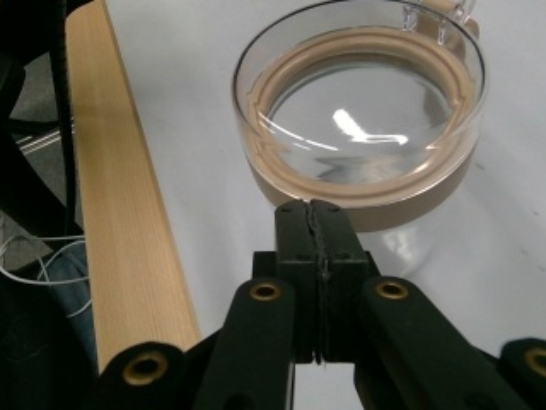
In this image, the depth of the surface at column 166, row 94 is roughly 28.8 cm.
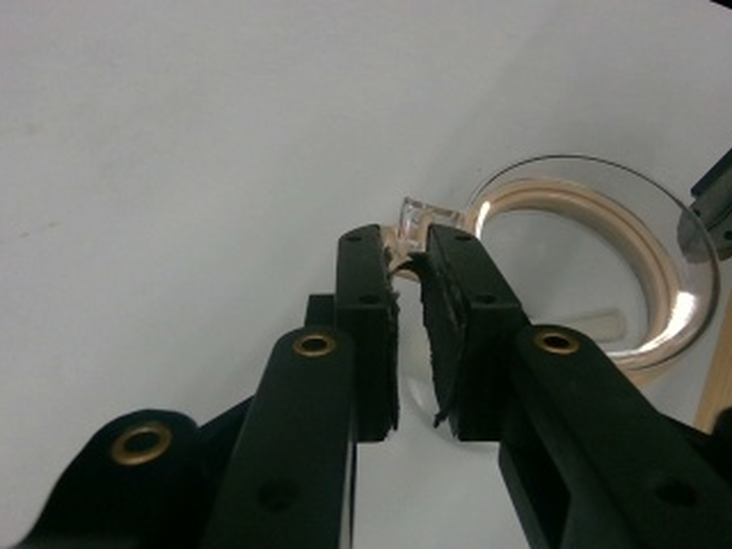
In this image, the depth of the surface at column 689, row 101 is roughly 35.4 cm.
